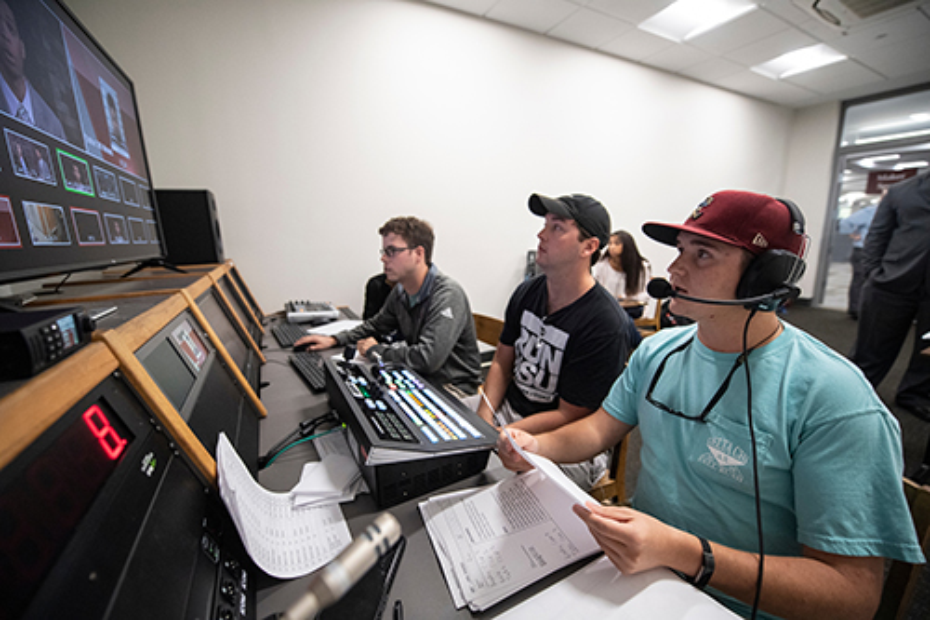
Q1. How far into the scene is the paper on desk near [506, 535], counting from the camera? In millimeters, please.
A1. 588 mm

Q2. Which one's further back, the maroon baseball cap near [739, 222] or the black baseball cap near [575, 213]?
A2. the black baseball cap

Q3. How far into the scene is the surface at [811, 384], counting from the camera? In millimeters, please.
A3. 584 mm

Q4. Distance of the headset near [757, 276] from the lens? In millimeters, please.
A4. 629 mm

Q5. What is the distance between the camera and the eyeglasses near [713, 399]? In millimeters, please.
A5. 657 mm

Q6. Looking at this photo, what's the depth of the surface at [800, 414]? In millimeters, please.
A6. 584 mm

